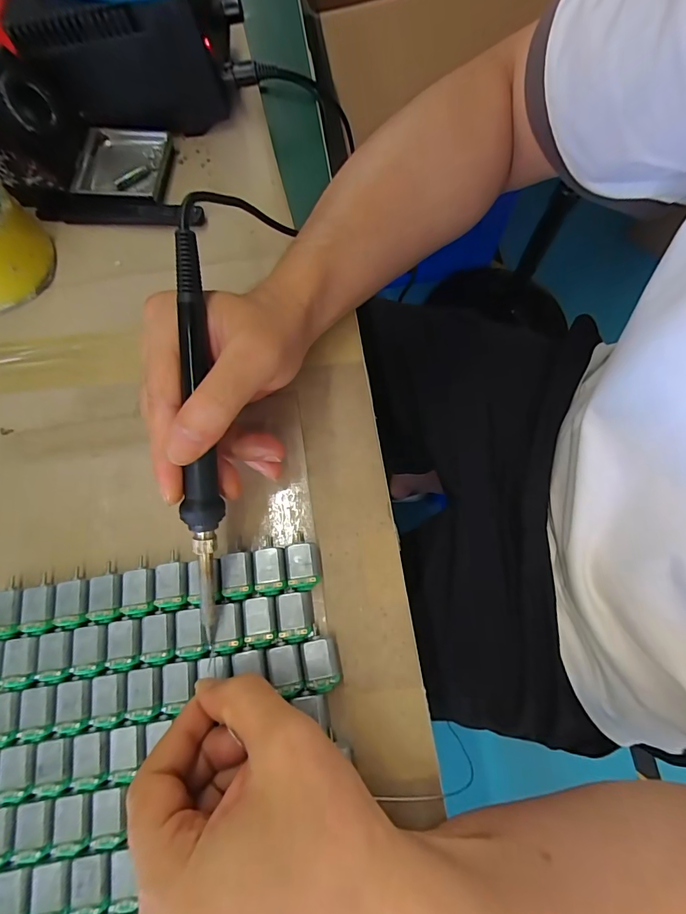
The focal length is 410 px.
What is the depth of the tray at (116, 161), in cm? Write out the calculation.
Edge pixels: (77, 166), (173, 165)
Real span across the view ≈ 7.8 cm
Span in the image = √((173 - 77)² + (166 - 165)²) = 96 px
Distance from the camera = focal length · real span / span in the image = 410 · 7.8 / 96 = 33.3 cm
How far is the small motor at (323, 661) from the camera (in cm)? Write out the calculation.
Edge pixels: (321, 637), (321, 693)
Real span across the view ≈ 3.2 cm
Span in the image = 693 - 637 = 56 px
Distance from the camera = focal length · real span / span in the image = 410 · 3.2 / 56 = 23.4 cm
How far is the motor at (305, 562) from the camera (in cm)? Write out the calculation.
Edge pixels: (303, 541), (303, 591)
Real span across the view ≈ 3.0 cm
Span in the image = 591 - 541 = 50 px
Distance from the camera = focal length · real span / span in the image = 410 · 3.0 / 50 = 24.6 cm
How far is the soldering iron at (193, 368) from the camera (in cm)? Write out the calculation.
Edge pixels: (196, 242), (204, 629)
Real span across the view ≈ 19.8 cm
Span in the image = √((204 - 196)² + (629 - 242)²) = 387 px
Distance from the camera = focal length · real span / span in the image = 410 · 19.8 / 387 = 21.0 cm
